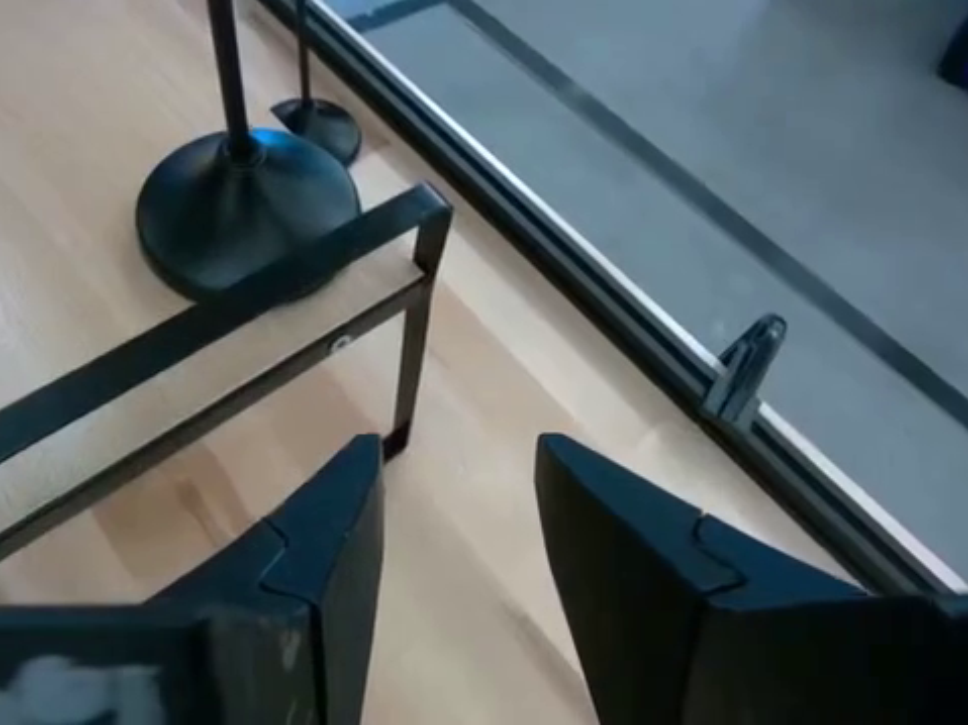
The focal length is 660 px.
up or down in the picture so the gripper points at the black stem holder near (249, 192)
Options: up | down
up
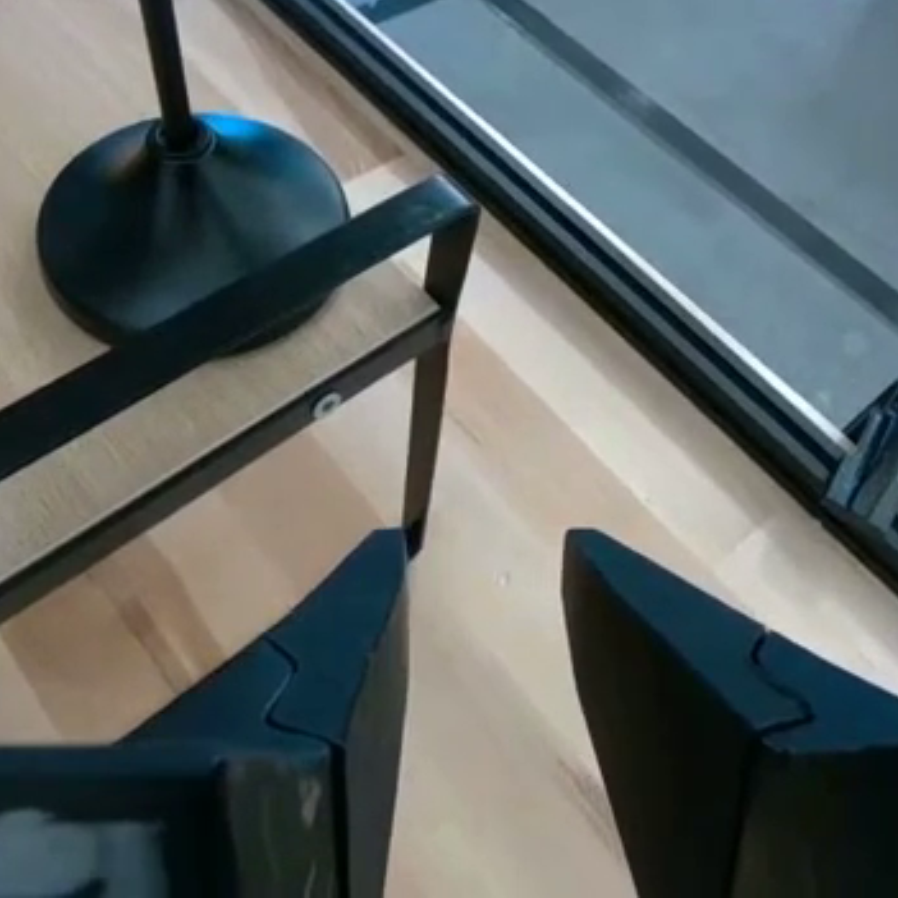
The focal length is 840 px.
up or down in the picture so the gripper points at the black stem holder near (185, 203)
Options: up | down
up
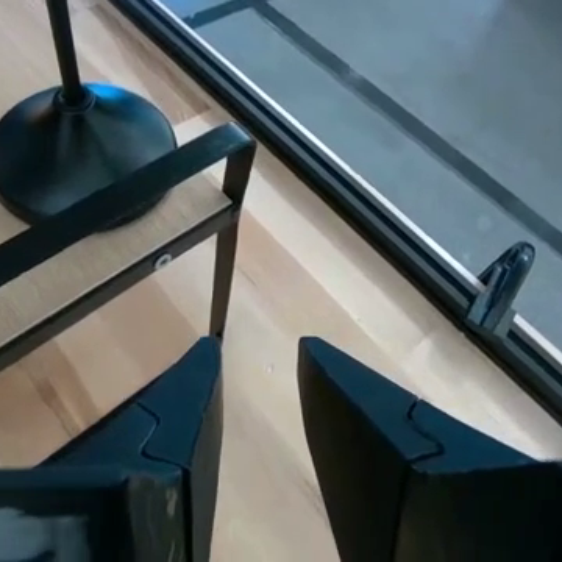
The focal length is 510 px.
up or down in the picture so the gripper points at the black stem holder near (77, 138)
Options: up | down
up
